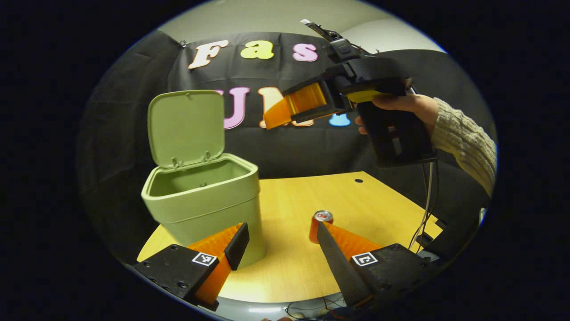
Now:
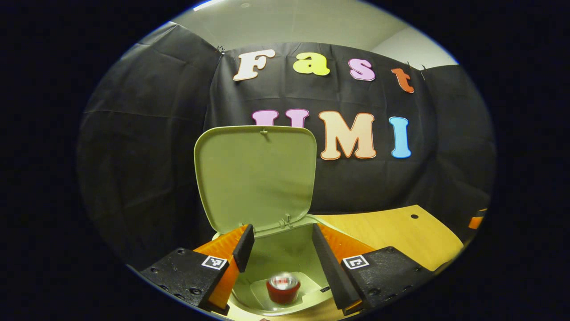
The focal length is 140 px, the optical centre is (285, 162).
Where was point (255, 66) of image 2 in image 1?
[209, 55]
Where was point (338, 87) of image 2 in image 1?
[280, 67]
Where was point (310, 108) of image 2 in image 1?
[251, 85]
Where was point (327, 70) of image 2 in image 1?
[271, 54]
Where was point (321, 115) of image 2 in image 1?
[260, 91]
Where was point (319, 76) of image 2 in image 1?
[263, 59]
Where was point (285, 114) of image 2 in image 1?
[229, 92]
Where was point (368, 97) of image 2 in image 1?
[307, 75]
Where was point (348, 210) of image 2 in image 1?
[292, 175]
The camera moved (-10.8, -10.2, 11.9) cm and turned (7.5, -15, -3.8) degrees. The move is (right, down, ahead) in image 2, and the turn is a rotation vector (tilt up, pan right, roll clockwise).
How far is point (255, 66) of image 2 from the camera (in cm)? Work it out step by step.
Same point in image 1: (209, 55)
Lens distortion: too large to triangulate
Depth by eye ≈ 66.4 cm
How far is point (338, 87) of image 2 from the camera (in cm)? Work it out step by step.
Same point in image 1: (280, 67)
Lens distortion: too large to triangulate
Depth by eye ≈ 65.9 cm
